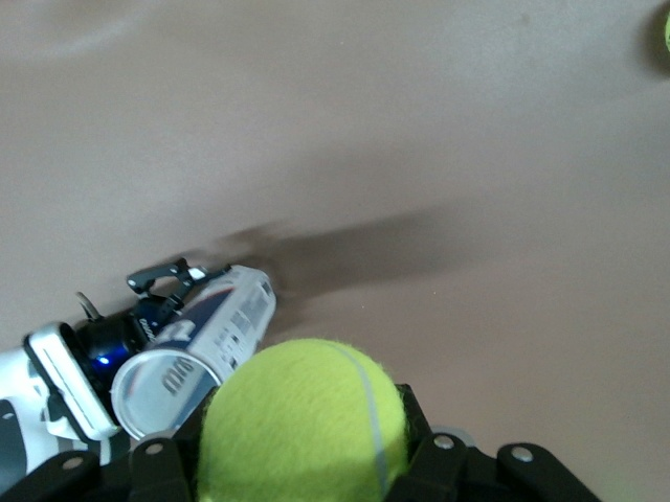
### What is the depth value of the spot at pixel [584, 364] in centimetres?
The spot at pixel [584, 364] lies at roughly 47.5 centimeters from the camera.

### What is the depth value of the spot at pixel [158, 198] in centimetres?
The spot at pixel [158, 198] lies at roughly 50.2 centimeters from the camera.

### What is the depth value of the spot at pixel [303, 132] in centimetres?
The spot at pixel [303, 132] lies at roughly 44.5 centimeters from the camera.

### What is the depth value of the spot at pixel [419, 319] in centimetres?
The spot at pixel [419, 319] lies at roughly 49.5 centimeters from the camera.

